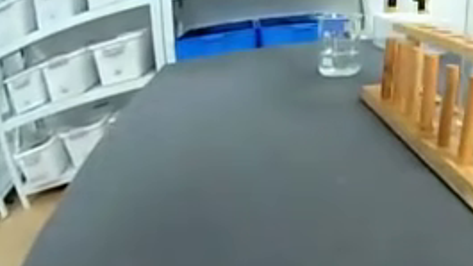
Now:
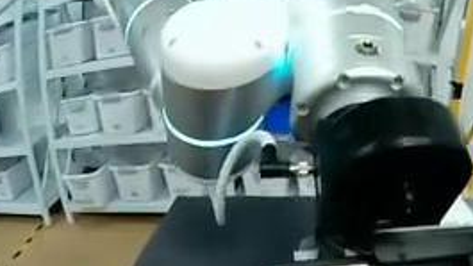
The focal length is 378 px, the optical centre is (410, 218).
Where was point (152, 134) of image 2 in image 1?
[102, 90]
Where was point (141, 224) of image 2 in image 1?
hidden
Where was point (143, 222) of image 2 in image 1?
hidden
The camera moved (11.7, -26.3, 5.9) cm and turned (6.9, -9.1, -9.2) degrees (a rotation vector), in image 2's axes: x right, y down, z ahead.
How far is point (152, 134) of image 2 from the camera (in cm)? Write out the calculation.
Match in image 1: (102, 90)
Lens distortion: too large to triangulate
Estimated depth ≈ 158.1 cm
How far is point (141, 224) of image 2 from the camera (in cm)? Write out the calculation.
Match in image 1: hidden, so can't triangulate
Estimated depth ≈ 179.3 cm
